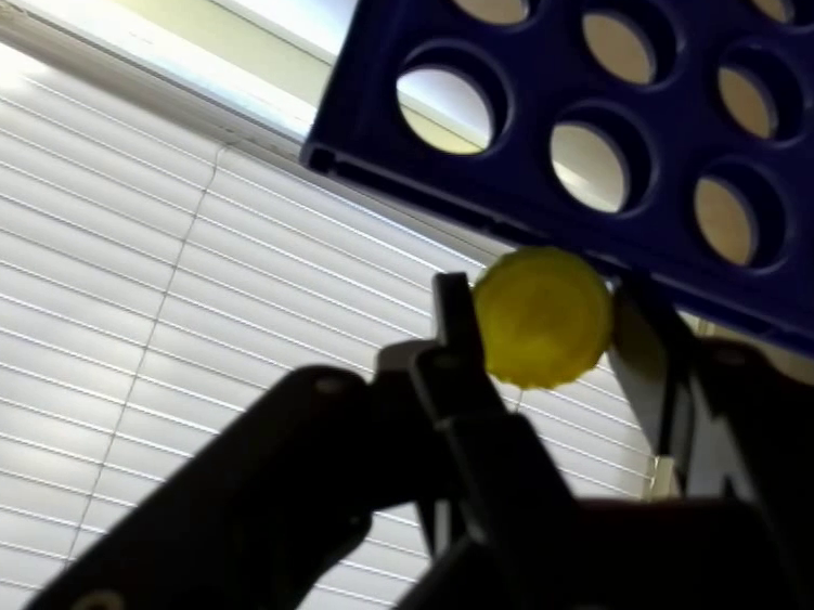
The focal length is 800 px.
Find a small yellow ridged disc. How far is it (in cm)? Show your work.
Location: (540, 291)
Edge pixels: (531, 248), (559, 385)
Apparent size = sqrt((559 - 531)^2 + (385 - 248)^2) = 140 px
True size: about 2.7 cm
Distance from the camera = focal length * true size / apparent size = 800 * 2.7 / 140 = 15.4 cm
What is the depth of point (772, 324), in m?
0.161
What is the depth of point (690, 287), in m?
0.159
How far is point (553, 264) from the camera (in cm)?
15.6
